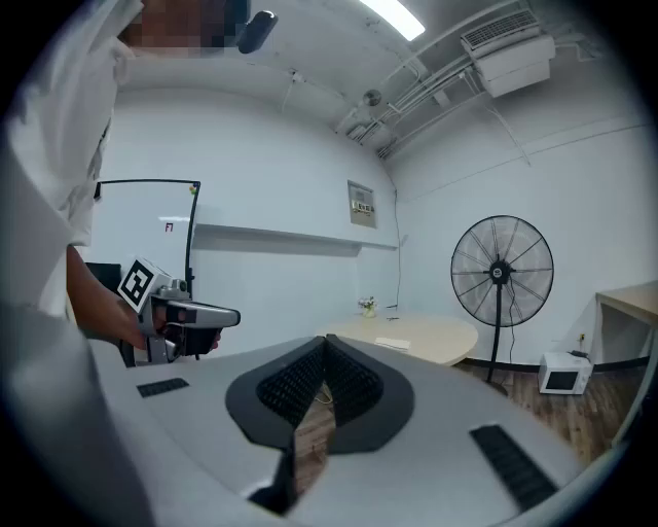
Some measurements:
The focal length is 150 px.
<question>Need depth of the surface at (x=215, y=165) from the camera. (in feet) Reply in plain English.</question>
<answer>The surface at (x=215, y=165) appears at a camera distance of 3.4ft.</answer>
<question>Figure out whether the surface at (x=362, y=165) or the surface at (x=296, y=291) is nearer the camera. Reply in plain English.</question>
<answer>Between the surface at (x=296, y=291) and the surface at (x=362, y=165), the one that comes first in depth is the surface at (x=296, y=291).</answer>
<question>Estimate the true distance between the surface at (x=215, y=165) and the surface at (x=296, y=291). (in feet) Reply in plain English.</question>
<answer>The distance separating the surface at (x=215, y=165) and the surface at (x=296, y=291) is roughly 4.5ft.</answer>
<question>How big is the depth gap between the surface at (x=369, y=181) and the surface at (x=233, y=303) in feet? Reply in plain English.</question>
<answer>The depth gap between the surface at (x=233, y=303) and the farther surface at (x=369, y=181) is 3.2ft.</answer>
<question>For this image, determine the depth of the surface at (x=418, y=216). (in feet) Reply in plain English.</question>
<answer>The surface at (x=418, y=216) appears at a camera distance of 6.7ft.</answer>
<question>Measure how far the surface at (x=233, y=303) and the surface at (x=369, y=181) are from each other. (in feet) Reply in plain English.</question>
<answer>The surface at (x=369, y=181) lies at a distance from the surface at (x=233, y=303) of about 7.5ft.</answer>
